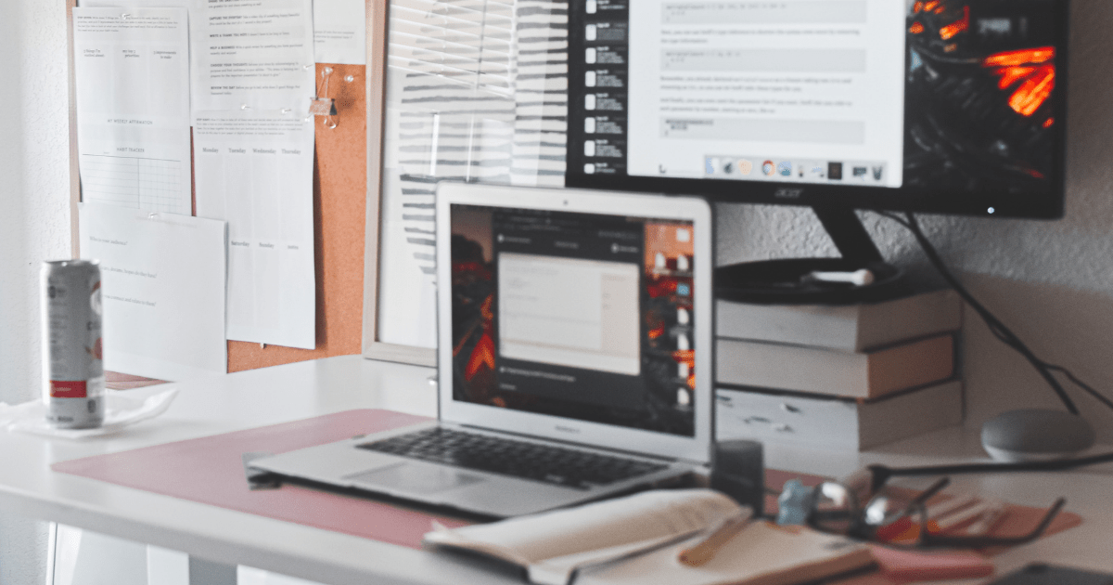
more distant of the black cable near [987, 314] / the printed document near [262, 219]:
The printed document.
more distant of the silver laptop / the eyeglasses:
The silver laptop.
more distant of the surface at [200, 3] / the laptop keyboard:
The surface at [200, 3].
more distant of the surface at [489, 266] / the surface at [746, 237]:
The surface at [746, 237].
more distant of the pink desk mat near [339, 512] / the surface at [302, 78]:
The surface at [302, 78].
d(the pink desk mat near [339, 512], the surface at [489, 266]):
0.27 meters.
